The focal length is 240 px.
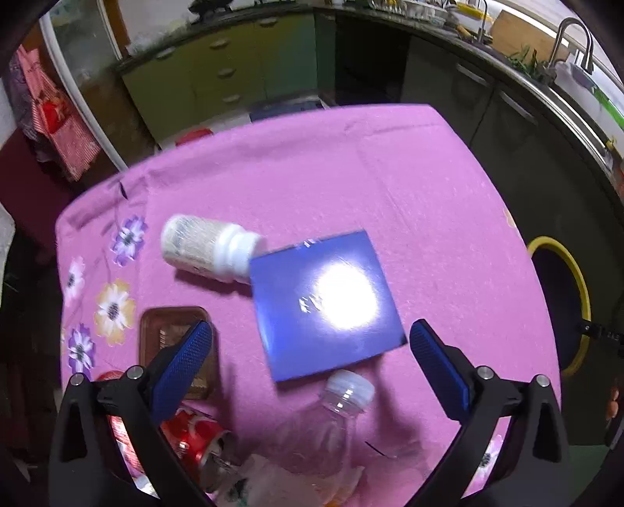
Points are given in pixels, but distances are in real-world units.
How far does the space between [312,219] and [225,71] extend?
5.166 feet

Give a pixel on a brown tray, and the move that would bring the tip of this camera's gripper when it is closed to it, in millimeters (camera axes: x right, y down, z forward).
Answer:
[171, 332], offset (-116, 29, 40)

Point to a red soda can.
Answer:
(190,432)

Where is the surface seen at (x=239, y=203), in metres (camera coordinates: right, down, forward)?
(-0.072, -0.053, 0.233)

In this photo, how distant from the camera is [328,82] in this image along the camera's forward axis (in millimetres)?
1354

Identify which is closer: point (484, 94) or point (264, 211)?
point (264, 211)

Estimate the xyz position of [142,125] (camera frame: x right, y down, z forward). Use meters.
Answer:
(-1.168, -0.906, 1.183)

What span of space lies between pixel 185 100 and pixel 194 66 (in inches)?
9.95

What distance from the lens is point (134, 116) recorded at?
41.73 inches

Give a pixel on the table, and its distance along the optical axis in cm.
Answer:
[409,187], 23.1 cm

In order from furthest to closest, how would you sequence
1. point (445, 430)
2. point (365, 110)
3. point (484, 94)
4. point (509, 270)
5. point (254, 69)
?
point (254, 69) > point (484, 94) > point (365, 110) > point (509, 270) > point (445, 430)

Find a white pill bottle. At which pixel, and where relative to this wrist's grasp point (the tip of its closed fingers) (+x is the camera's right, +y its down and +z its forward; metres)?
(208, 253), offset (-0.074, -0.037, 0.036)

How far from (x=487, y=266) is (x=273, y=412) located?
235mm

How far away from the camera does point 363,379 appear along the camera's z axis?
0.136 metres

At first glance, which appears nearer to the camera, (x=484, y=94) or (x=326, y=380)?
(x=326, y=380)

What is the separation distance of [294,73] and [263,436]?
73.09 inches

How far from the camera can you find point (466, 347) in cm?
16.3

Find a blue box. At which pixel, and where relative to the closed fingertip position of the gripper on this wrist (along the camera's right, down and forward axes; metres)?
[325,302], offset (0.008, -0.011, -0.008)

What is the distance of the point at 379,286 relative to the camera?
0.126 m

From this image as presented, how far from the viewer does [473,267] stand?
19.3 cm

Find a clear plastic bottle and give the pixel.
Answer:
[330, 421]

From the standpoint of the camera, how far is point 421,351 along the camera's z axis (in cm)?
9.4

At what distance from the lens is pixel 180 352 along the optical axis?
7.9cm
